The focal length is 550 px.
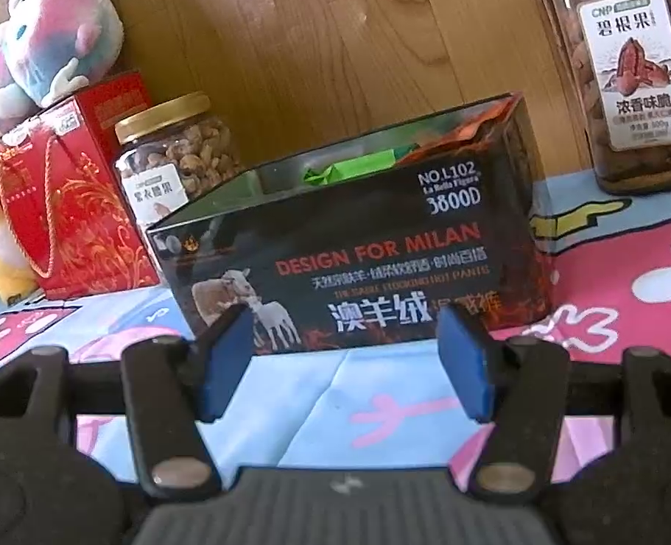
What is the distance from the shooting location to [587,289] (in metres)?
0.235

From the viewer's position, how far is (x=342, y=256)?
254 millimetres

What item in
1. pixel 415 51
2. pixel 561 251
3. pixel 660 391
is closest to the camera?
pixel 660 391

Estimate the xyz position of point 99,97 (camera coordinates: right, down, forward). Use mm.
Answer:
(-223, -157, 461)

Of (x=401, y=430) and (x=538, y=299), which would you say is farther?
(x=538, y=299)

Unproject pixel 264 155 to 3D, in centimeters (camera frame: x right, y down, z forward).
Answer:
(-7.4, -11.9, 55.3)

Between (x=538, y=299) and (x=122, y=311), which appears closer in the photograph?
(x=538, y=299)

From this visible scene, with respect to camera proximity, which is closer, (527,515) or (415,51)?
(527,515)

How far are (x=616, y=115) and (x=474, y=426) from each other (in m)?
0.230

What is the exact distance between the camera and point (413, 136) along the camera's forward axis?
0.338m

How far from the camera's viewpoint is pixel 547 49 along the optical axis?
0.403m

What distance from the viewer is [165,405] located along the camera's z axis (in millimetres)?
77

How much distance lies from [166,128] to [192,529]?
16.81 inches

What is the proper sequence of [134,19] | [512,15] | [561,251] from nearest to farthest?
[561,251] → [512,15] → [134,19]

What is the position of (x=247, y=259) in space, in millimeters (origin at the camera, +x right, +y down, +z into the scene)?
(-45, -6, 275)

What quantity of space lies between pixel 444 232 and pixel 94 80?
433 mm

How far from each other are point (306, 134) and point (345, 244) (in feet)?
0.991

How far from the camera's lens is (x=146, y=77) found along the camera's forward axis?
562 millimetres

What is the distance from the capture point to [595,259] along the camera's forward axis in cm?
25.4

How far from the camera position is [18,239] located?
0.559 m

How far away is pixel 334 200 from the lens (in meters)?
0.242

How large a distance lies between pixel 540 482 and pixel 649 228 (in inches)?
9.60

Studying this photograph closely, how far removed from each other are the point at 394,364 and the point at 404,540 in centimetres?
19.6
